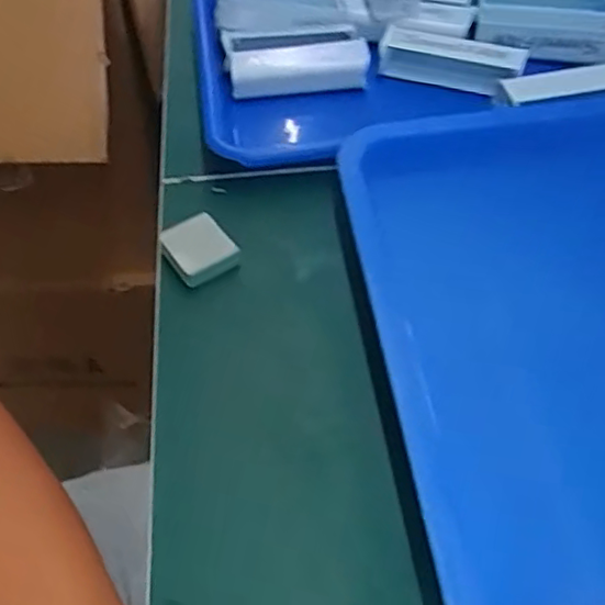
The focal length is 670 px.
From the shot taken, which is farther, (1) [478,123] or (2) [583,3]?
(2) [583,3]

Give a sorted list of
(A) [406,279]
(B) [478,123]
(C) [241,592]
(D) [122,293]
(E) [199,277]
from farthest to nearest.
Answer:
(D) [122,293]
(A) [406,279]
(B) [478,123]
(E) [199,277]
(C) [241,592]

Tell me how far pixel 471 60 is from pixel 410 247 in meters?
0.148

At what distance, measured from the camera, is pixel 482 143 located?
0.456 meters

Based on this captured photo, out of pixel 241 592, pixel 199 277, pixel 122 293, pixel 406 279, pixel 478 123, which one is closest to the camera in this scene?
pixel 241 592

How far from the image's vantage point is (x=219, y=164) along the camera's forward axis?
0.472 m

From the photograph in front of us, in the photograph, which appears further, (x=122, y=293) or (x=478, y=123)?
(x=122, y=293)

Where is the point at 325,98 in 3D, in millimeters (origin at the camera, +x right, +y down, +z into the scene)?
(16, -158, 528)

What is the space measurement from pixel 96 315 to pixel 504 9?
524 millimetres

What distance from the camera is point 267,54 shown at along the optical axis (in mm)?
518

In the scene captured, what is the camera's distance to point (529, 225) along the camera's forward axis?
0.472m

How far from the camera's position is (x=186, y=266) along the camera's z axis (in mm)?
407

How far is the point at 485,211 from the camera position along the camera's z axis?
1.557 feet

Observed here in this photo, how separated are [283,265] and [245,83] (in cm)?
17.2

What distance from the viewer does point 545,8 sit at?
0.547m

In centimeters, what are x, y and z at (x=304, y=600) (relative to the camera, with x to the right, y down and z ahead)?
(0.0, 13.6, 30.5)

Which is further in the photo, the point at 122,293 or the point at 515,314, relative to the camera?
the point at 122,293

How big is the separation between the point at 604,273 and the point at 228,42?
0.317m

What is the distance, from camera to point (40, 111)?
53.4cm

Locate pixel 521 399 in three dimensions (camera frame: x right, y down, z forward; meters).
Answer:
(0.155, 0.070, 0.508)

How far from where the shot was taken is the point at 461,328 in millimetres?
513

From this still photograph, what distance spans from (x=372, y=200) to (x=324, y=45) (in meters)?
0.139

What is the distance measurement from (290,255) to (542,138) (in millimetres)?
177
